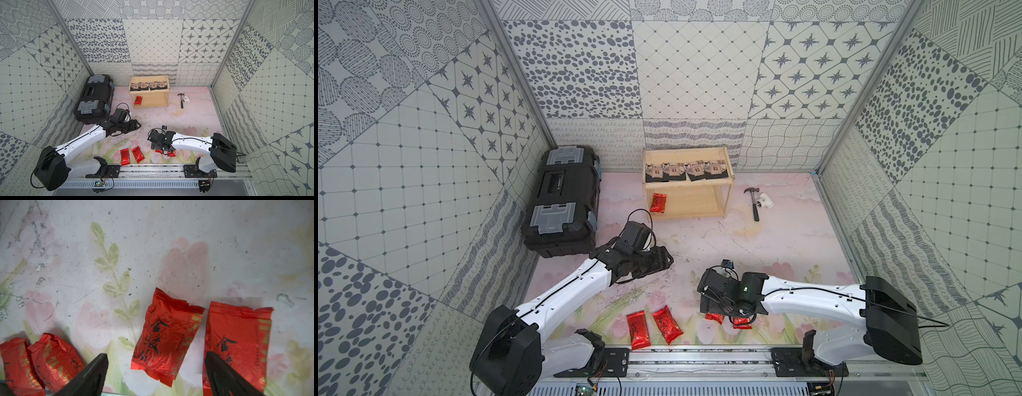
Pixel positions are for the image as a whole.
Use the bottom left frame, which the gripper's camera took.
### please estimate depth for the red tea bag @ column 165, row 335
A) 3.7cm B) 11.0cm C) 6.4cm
B

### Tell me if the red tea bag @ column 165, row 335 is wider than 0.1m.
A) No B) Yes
A

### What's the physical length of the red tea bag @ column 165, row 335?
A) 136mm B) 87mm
B

